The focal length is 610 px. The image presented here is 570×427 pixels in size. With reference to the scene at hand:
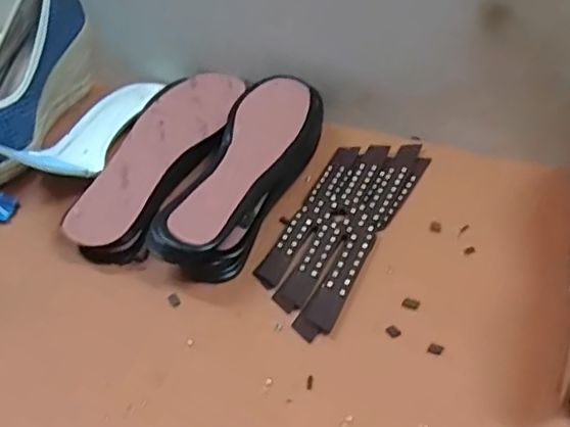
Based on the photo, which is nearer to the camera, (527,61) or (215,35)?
(527,61)

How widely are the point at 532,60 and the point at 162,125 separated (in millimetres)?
325

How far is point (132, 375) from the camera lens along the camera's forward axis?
1.337ft

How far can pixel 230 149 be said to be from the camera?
0.498 meters

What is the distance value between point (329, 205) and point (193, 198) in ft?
0.377

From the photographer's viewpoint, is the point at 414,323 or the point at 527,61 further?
the point at 527,61

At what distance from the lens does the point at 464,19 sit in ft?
1.663

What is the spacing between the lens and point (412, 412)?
1.246 feet

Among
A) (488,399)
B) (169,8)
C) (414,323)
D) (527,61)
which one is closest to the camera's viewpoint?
(488,399)

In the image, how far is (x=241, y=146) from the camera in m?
0.501

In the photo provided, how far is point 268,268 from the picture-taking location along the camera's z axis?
0.464 metres

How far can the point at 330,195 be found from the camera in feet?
1.681

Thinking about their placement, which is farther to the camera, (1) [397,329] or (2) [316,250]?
(2) [316,250]

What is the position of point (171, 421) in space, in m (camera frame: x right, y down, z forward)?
(-0.071, 0.130, 0.381)

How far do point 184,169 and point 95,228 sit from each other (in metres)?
0.095

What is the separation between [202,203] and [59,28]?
9.85 inches

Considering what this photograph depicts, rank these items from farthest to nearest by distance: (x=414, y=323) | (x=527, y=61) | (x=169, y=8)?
(x=169, y=8), (x=527, y=61), (x=414, y=323)

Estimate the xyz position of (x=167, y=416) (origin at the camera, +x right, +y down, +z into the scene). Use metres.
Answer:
(-0.075, 0.128, 0.384)

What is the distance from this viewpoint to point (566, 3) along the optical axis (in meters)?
0.468

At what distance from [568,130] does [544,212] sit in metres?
0.088

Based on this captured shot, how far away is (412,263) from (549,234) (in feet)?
0.374

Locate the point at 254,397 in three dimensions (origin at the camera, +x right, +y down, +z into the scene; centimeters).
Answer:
(-1.9, 11.9, 39.1)

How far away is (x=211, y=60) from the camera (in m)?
0.708
